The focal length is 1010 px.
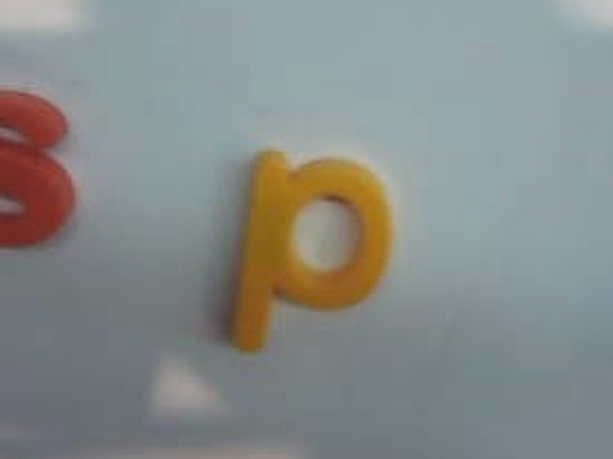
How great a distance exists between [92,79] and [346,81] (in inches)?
1.51

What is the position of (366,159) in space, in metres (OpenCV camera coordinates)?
(0.009, -0.011, 0.157)

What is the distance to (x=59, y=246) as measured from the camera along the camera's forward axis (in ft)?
0.535

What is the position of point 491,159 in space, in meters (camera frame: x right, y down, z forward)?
(0.029, -0.011, 0.156)

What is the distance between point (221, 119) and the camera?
155mm

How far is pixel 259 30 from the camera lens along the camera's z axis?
5.92 inches

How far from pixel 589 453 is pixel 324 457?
0.045 meters

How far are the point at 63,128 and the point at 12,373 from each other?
0.043 metres

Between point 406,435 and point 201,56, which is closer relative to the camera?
point 201,56

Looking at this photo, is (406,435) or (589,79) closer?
(589,79)

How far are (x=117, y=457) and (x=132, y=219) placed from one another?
4.2 cm

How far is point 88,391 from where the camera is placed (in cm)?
17.1

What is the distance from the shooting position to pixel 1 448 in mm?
175

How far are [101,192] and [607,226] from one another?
0.080 metres

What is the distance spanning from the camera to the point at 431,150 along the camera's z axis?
15.6 cm

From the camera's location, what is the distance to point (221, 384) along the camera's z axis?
170mm

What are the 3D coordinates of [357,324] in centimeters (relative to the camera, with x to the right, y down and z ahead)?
(0.8, 1.5, 16.6)

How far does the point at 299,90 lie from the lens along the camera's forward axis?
0.153 meters

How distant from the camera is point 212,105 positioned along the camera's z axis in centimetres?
15.5

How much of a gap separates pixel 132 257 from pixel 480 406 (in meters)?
0.062
